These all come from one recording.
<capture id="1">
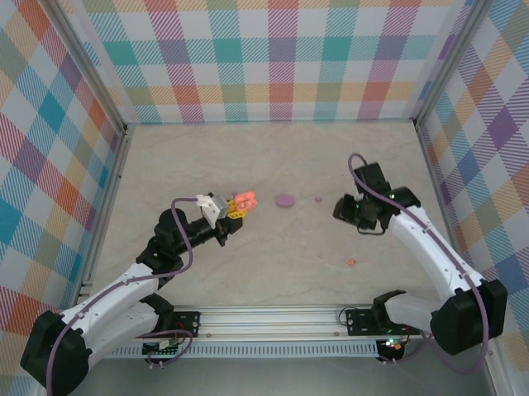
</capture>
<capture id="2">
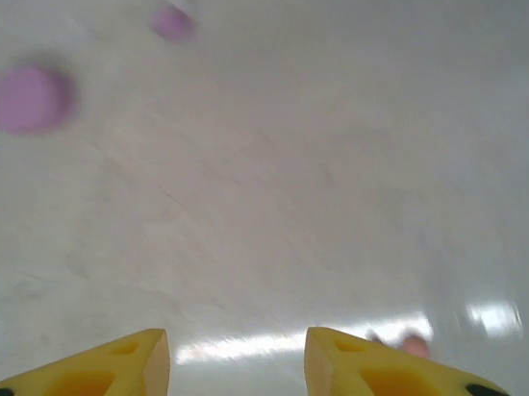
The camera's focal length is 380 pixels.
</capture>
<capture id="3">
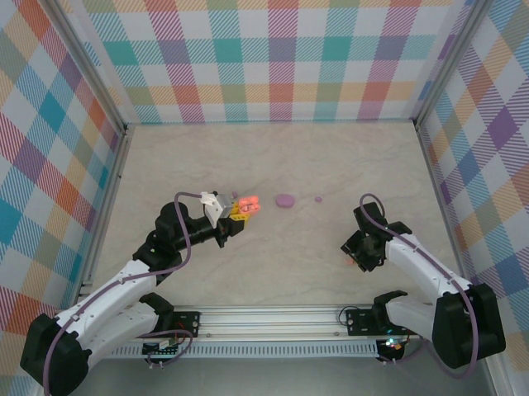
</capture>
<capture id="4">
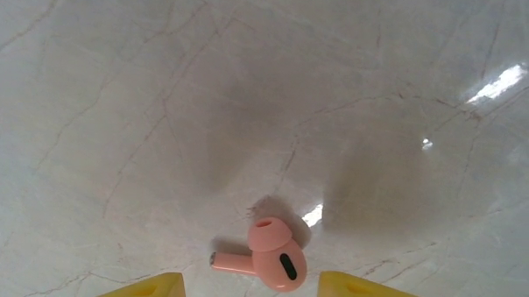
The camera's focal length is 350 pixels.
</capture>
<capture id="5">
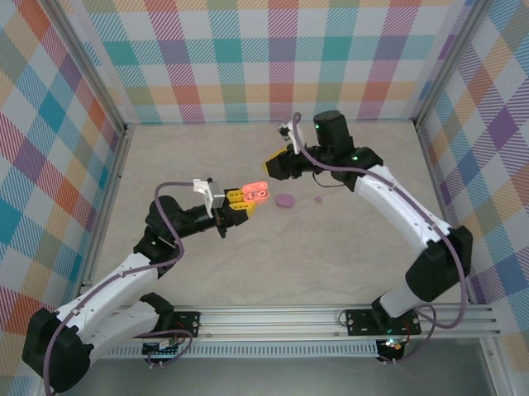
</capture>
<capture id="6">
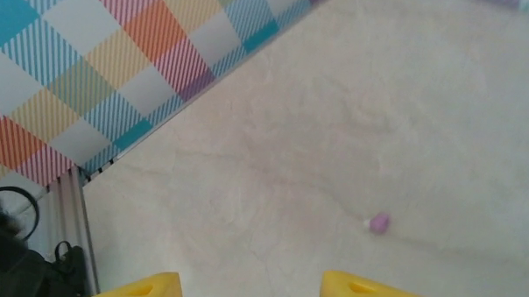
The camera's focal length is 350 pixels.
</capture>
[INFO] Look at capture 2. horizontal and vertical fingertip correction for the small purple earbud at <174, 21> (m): 0.035 to the left, then 0.072 up
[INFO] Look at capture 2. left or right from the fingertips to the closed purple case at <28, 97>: left
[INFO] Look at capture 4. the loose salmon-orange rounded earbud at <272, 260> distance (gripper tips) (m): 0.012
